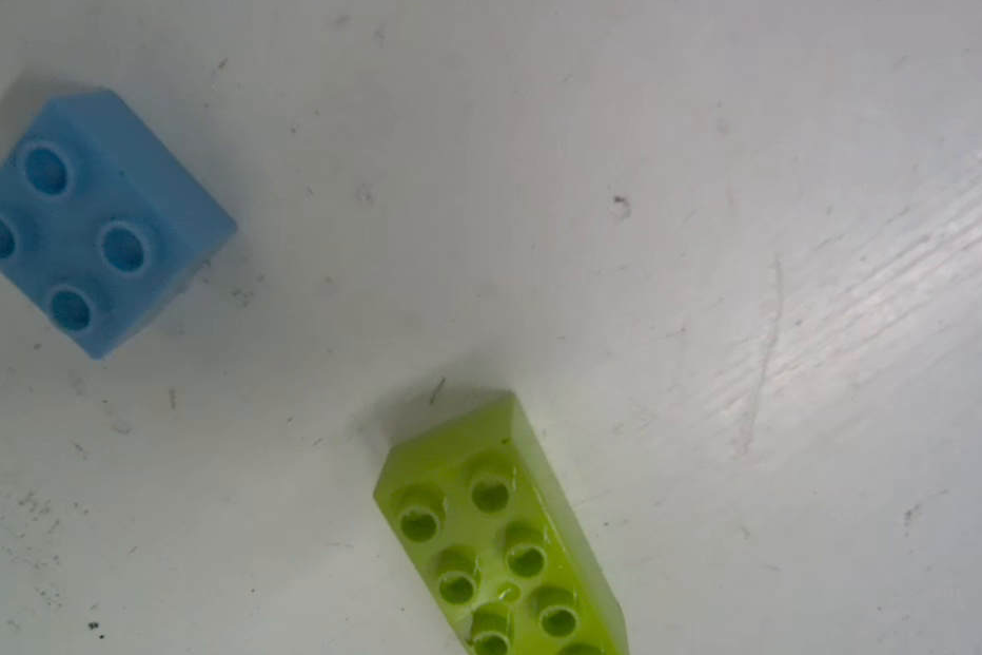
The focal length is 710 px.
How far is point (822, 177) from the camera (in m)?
0.13
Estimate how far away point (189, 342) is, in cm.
15.3
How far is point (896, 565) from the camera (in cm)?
16.7
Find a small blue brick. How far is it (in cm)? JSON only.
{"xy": [91, 219], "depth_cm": 12.3}
